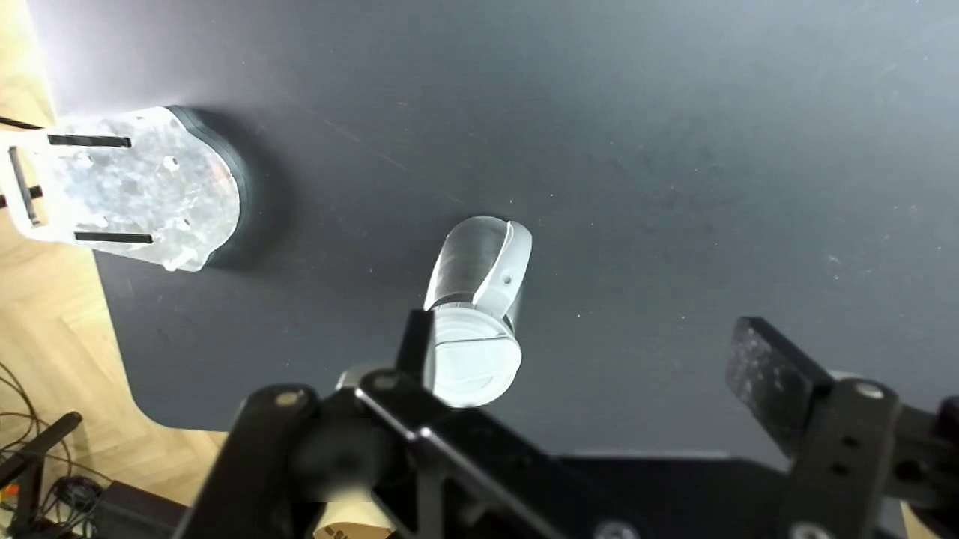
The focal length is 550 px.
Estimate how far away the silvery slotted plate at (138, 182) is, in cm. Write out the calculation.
True size ≈ 16.4 cm
Edge pixels: (120, 115), (120, 254)
Size in pixels = 254 - 115 = 139 px
Distance = focal length · true size / size in pixels = 550 · 16.4 / 139 = 64.9 cm
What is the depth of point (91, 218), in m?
0.65
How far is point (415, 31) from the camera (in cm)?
56.2
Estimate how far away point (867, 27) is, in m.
0.52
